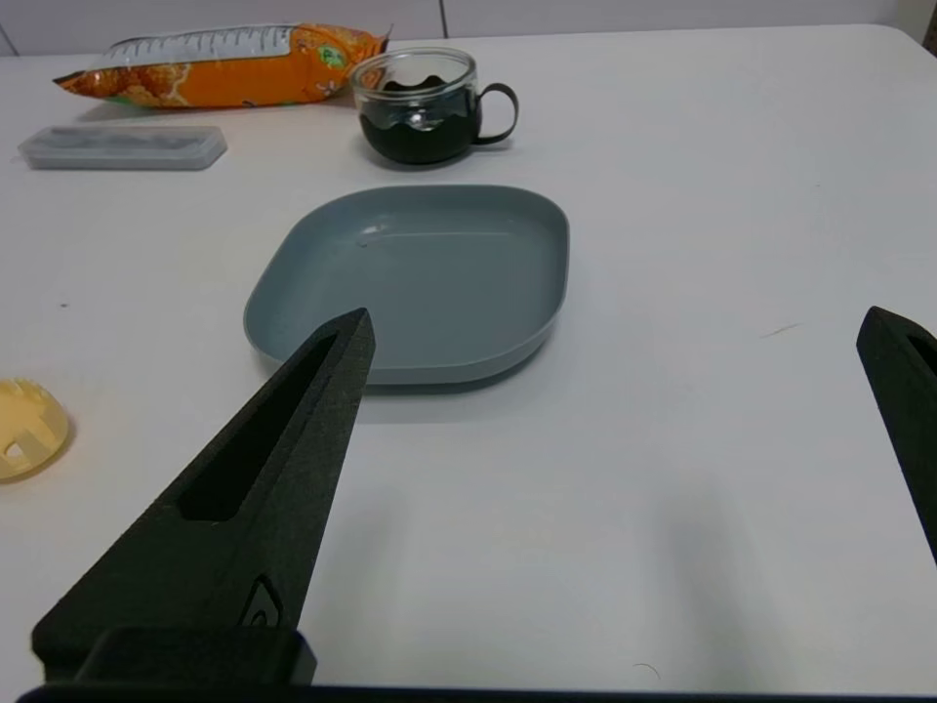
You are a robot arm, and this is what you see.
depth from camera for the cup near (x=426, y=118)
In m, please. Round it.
I'd say 0.36 m.
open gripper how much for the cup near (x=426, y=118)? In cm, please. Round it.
The cup near (x=426, y=118): about 9 cm.
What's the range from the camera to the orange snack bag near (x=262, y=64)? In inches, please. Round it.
The orange snack bag near (x=262, y=64) sits about 18 in away.
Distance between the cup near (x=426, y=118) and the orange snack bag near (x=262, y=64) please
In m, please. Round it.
0.17 m or so.
